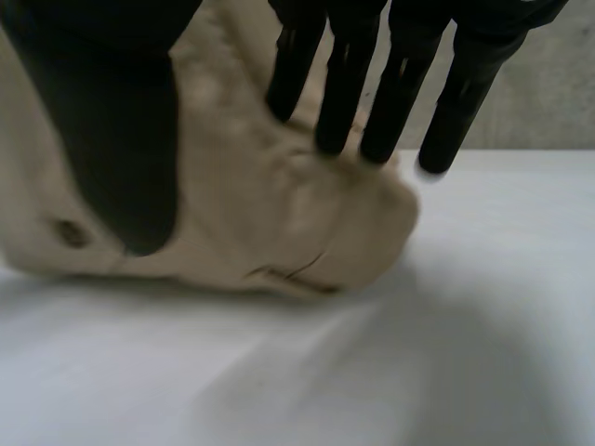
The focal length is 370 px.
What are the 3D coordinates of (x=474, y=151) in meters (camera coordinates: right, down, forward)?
(0.282, -0.107, 0.570)

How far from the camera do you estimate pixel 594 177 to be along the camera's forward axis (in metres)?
0.359

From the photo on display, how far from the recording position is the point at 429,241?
0.259 meters

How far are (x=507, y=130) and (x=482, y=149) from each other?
0.044 meters

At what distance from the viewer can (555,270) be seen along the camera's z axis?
20.6 centimetres

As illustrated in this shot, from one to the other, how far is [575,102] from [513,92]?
0.077 meters

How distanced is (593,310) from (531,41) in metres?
0.474

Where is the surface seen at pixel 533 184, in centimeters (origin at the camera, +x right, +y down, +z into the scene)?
(23.5, -3.5, 35.7)

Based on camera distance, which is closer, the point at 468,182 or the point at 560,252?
the point at 560,252

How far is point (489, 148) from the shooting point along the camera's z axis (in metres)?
0.578

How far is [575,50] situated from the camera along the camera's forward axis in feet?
1.574

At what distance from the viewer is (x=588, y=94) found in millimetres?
487

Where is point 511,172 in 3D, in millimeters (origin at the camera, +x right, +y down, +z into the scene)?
(242, -53, 405)

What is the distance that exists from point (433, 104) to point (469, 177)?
251mm

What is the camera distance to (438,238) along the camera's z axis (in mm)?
261

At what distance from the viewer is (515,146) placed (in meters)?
0.557

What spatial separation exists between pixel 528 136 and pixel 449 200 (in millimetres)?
311

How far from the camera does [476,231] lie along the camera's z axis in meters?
0.263

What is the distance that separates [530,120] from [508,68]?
0.083 meters
